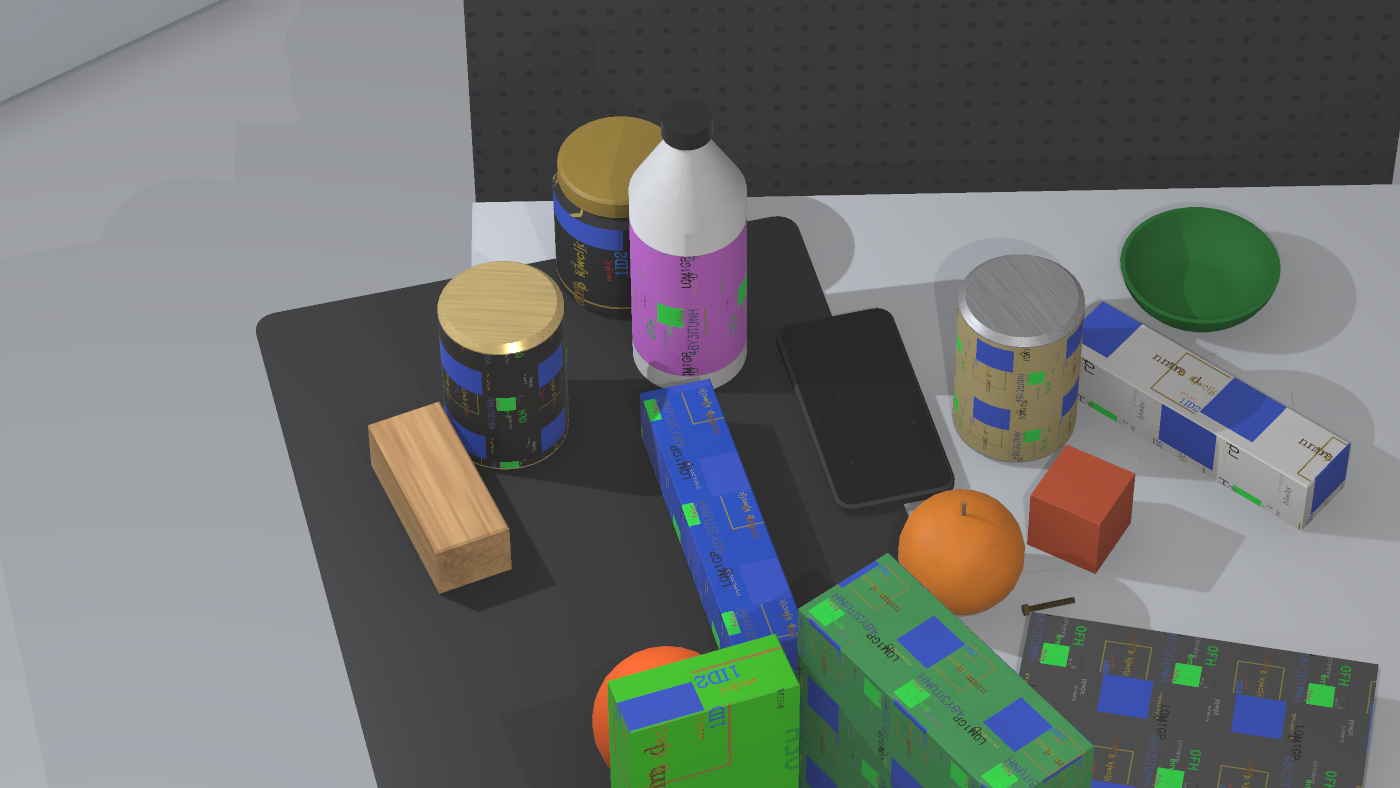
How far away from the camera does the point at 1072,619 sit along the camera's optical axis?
8.794 feet

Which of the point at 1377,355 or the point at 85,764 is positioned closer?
the point at 1377,355

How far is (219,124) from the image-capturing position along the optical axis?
388.0 centimetres

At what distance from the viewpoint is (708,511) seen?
272.0 cm

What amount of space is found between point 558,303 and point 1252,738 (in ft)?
1.558

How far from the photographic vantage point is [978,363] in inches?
107.99

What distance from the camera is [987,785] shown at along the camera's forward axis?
236.5 centimetres

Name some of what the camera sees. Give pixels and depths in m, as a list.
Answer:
- bolt (1046, 605): 2.720 m
- cube (1080, 509): 2.715 m

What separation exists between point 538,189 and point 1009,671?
0.929m

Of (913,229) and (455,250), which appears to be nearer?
(913,229)

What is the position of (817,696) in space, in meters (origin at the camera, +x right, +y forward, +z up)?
(0.062, 2.476, -0.159)

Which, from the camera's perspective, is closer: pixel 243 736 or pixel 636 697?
pixel 636 697

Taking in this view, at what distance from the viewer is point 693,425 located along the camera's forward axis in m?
2.765

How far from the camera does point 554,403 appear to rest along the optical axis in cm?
277.0

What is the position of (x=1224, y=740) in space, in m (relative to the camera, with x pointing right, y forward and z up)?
(0.293, 2.622, -0.193)

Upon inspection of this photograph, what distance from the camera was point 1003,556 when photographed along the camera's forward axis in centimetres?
267.8

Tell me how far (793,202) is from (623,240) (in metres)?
0.163

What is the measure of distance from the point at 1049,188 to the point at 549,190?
0.347 m
